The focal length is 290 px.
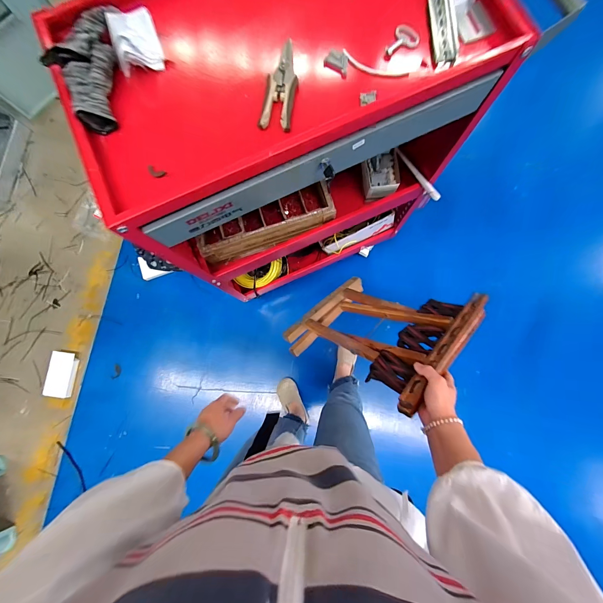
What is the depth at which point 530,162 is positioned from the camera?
1.378 m

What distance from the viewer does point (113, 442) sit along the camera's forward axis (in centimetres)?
123.9

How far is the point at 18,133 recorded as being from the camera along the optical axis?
1.421 metres

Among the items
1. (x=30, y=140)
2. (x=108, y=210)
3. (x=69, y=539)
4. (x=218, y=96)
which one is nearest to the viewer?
(x=69, y=539)

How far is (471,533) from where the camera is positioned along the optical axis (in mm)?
308

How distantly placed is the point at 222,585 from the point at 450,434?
0.369 m

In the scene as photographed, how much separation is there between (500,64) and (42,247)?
180.9 cm

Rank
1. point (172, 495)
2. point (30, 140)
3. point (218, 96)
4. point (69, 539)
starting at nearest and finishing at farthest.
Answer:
point (69, 539) < point (172, 495) < point (218, 96) < point (30, 140)

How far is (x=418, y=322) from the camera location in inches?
25.17

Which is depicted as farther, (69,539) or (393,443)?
(393,443)

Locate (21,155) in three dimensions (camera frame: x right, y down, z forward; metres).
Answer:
(-1.410, -0.736, 1.445)

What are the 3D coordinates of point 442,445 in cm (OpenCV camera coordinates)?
(20.7, 21.1, 42.2)

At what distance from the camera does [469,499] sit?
0.353 m

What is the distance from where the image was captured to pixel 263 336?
1.279 m

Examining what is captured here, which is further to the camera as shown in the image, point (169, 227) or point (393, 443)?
point (393, 443)

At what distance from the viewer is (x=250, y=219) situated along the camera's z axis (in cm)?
83.5

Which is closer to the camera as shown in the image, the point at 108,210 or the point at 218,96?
the point at 108,210

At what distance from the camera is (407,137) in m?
0.542

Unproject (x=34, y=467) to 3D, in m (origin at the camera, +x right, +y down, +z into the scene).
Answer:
(-1.130, 0.703, 1.213)

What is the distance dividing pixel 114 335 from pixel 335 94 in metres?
1.341

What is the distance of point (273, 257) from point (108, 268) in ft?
3.052

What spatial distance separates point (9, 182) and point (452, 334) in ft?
6.826

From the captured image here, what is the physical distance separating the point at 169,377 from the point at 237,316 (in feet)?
1.362
